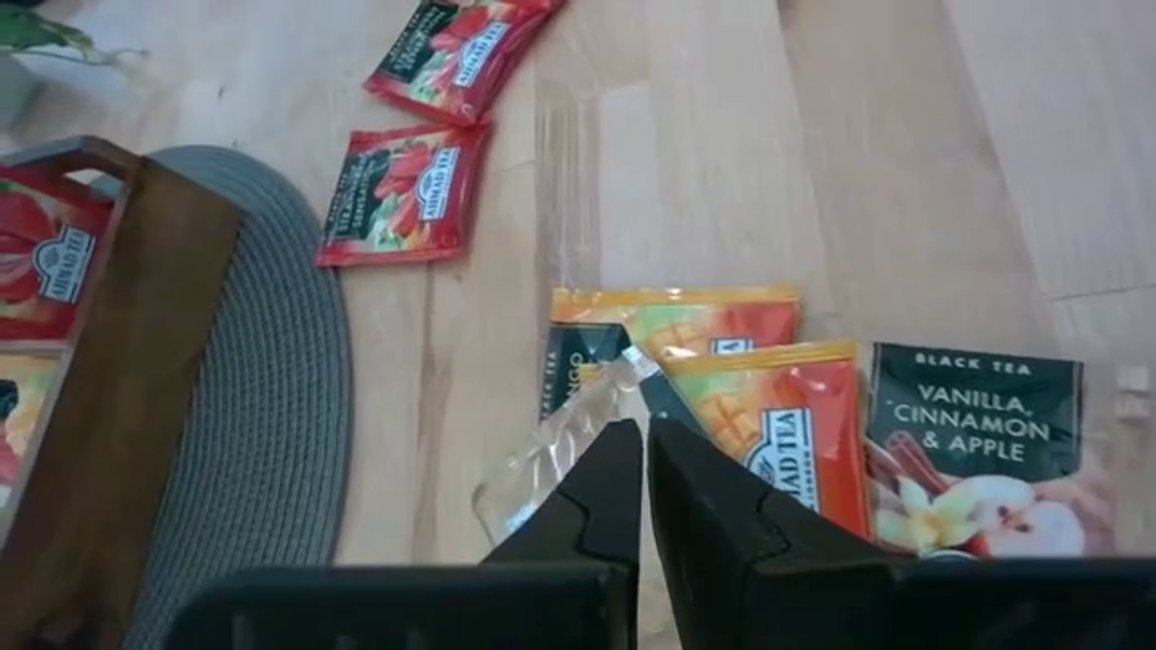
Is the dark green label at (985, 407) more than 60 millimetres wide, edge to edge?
no

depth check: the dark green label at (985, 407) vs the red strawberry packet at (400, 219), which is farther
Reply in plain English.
The red strawberry packet lies farther out.

